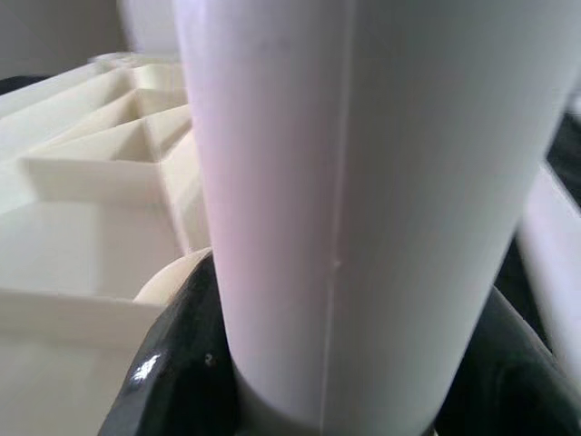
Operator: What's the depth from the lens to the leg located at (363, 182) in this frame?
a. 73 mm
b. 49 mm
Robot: b. 49 mm
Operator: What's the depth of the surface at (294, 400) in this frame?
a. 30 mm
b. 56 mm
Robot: b. 56 mm
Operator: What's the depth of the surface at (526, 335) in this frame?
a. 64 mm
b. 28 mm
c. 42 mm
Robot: a. 64 mm
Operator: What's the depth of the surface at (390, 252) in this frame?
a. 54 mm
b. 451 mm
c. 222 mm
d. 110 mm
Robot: a. 54 mm
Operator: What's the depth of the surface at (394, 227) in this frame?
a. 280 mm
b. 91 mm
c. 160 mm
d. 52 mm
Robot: d. 52 mm
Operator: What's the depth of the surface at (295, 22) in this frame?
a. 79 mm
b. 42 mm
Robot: b. 42 mm
